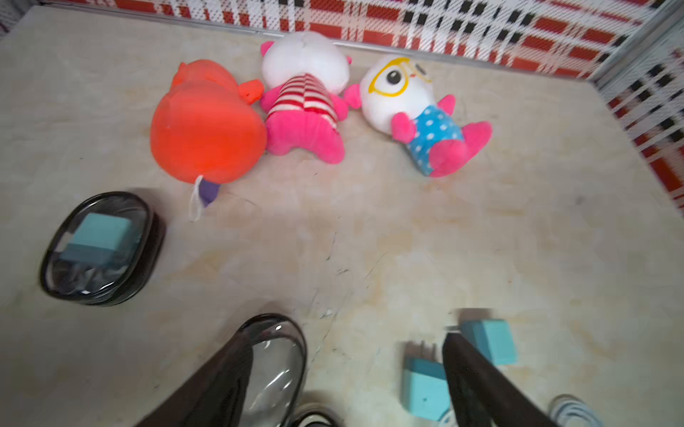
i need the depth for pixel <310, 184>
A rough figure will do. About 33 cm.
What's the additional depth of pixel <583, 164> compared with pixel <127, 122>? A rough figure will do. Roughly 10 cm.
Looking at this photo, what's the depth of pixel <498, 323>? A rough figure will do. It's about 26 cm away.
